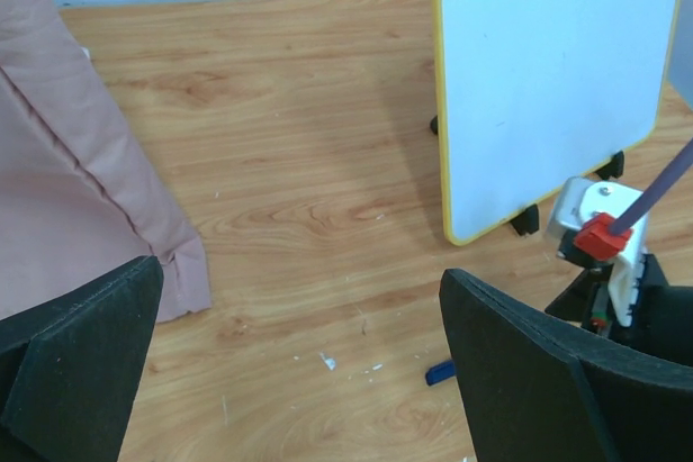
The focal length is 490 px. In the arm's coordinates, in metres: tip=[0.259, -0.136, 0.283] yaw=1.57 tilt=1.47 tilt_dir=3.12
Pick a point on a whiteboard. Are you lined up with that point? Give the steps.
Whiteboard: pixel (556, 7)
Spot straight below the gripper: (245, 433)
Offset right in the image ~ 0.234 m
Offset up in the image ~ 0.322 m
Image right, in the arm's axes = (cos(yaw), sin(yaw)) = (cos(1.57), sin(1.57)) = (0.001, 1.000)
Image up, in the arm's axes = (-sin(yaw), cos(yaw)) = (-1.000, 0.001)
Move = offset right * image right + offset up * image up = 0.234 * (0.001, 1.000) + 0.322 * (-1.000, 0.001) = (-0.322, 0.234) m
New position = tip + move = (0.259, -0.136) + (-0.322, 0.234) = (-0.063, 0.098) m
Length of the move = sqrt((-0.322)**2 + 0.234**2) = 0.398 m
Lined up (within 0.02 m)? 0.398 >= 0.02, so no
